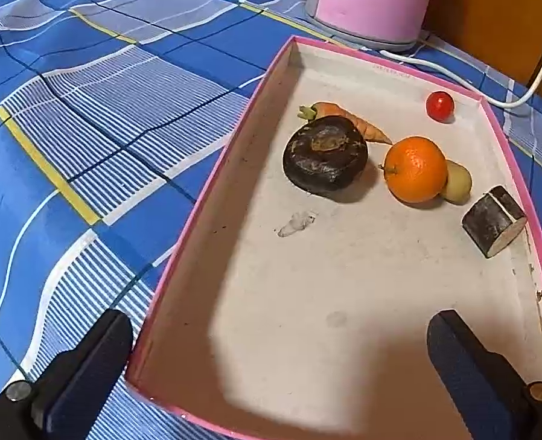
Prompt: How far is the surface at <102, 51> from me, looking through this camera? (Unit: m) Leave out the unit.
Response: 0.307

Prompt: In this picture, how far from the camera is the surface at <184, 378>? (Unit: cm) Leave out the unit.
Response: 13.4

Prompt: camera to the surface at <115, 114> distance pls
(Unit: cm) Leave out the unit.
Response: 23.5

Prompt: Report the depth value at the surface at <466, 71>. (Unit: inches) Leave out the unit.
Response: 15.6

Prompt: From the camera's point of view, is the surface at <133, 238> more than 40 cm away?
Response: Nope.

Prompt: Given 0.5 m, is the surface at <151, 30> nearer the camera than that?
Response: Yep.

